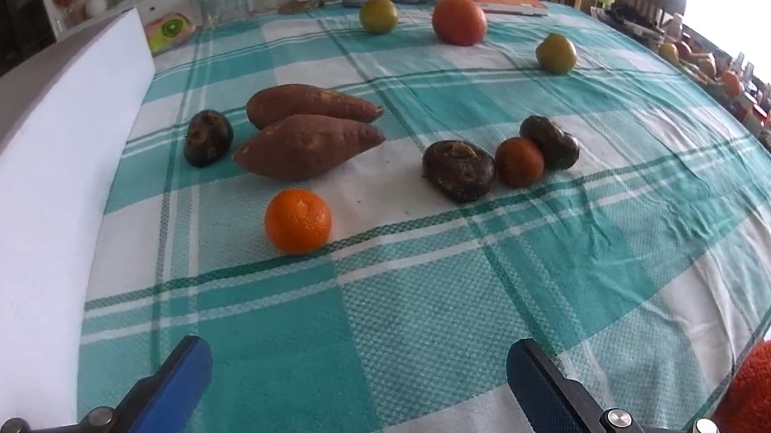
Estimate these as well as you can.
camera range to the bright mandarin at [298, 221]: 17.3 cm
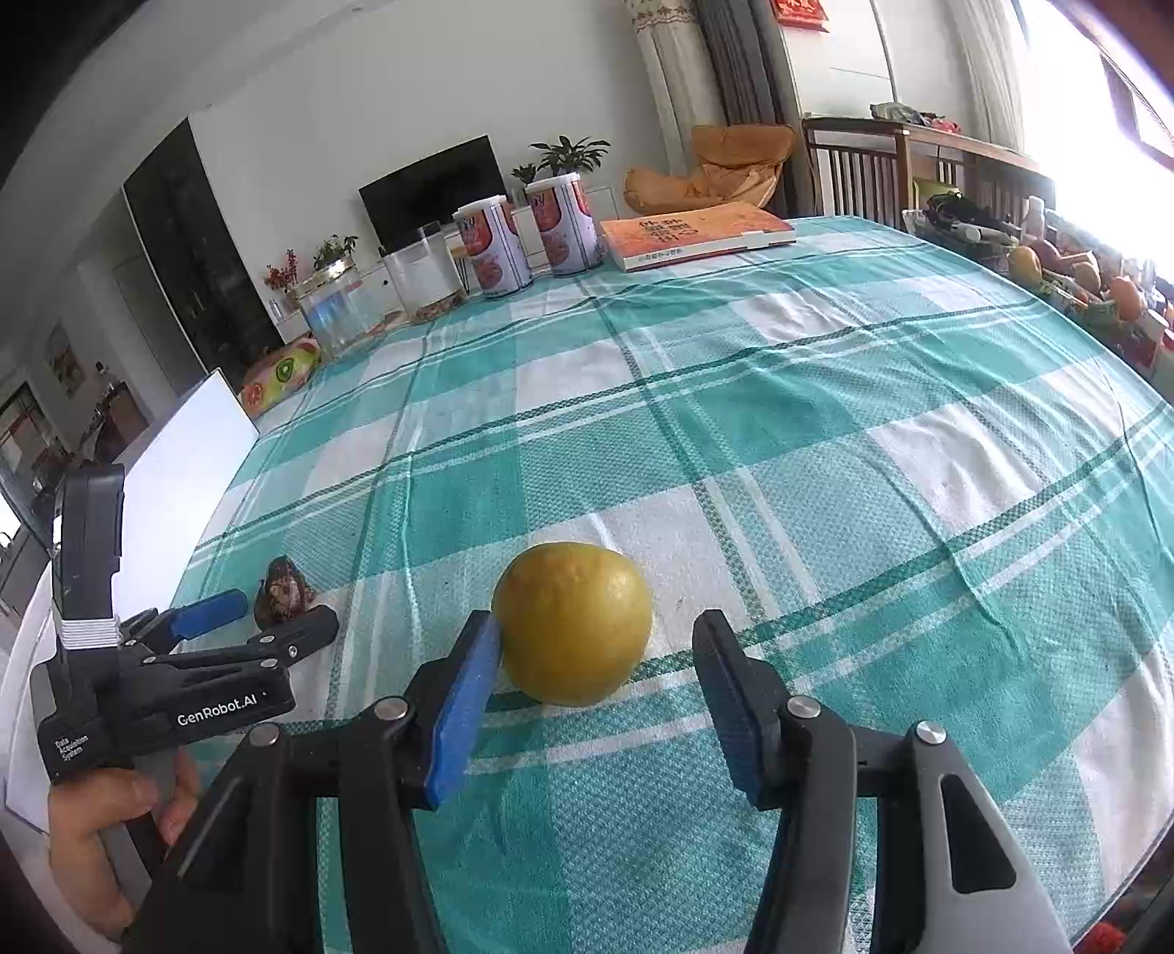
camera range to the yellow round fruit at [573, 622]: 10.0 cm
